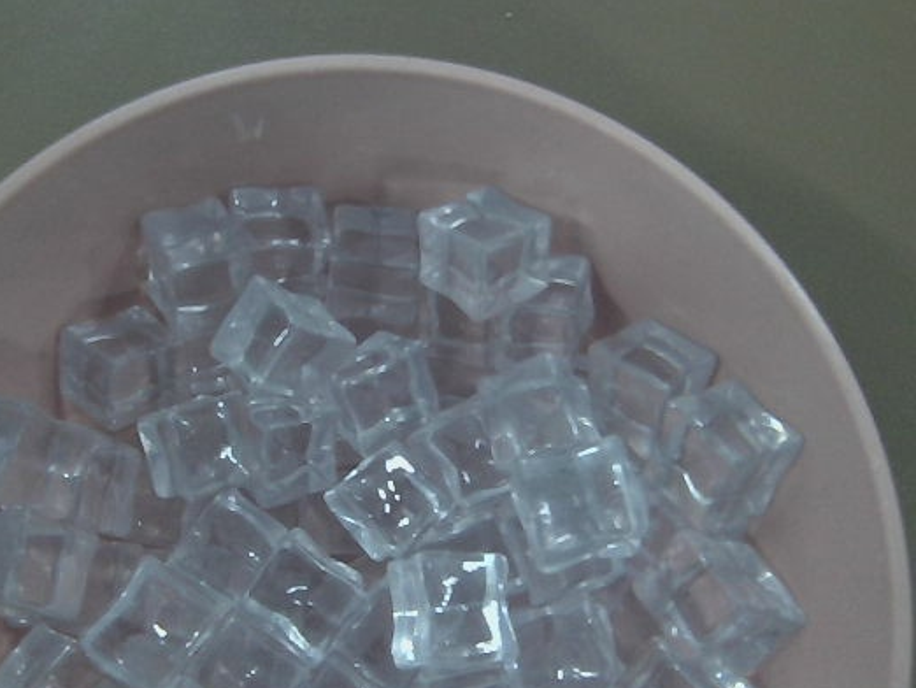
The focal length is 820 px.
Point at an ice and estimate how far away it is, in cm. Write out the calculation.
Location: (485, 243)
Edge pixels: (485, 188), (485, 318)
Apparent size = 318 - 188 = 130 px
Physical size ~ 3.1 cm
Distance from the camera = focal length * physical size / apparent size = 820 * 3.1 / 130 = 19.6 cm
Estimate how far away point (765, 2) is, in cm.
28.2
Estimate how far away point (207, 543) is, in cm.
19.4
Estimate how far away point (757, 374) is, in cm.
17.7
